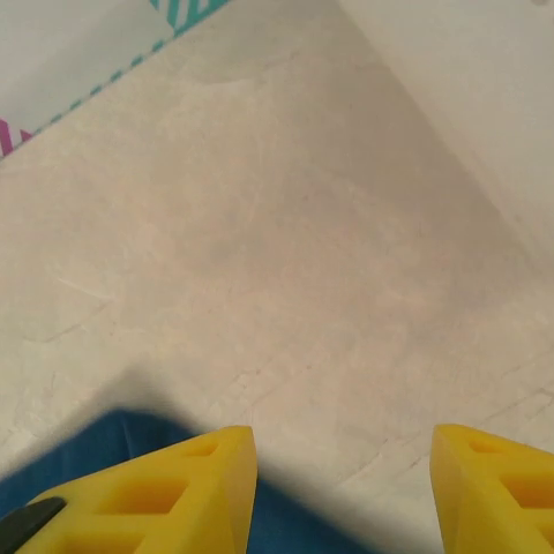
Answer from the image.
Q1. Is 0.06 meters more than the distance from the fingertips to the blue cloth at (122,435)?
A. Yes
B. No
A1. B.

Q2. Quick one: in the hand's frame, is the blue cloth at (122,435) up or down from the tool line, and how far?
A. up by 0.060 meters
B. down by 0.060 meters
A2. B.

